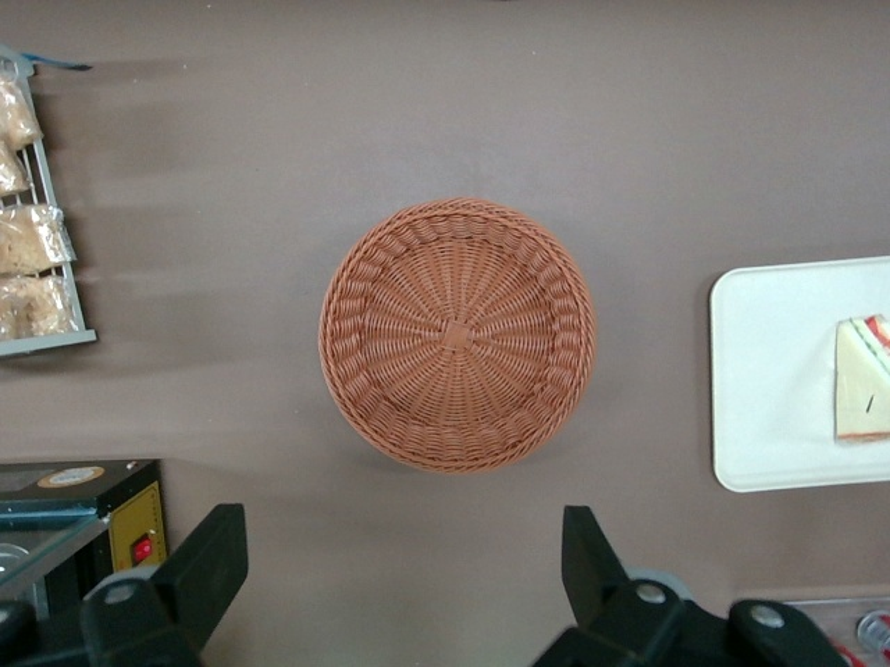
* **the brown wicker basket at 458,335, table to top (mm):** 57
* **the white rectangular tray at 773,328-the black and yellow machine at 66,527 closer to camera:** black and yellow machine
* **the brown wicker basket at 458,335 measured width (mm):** 290
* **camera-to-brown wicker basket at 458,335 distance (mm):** 612
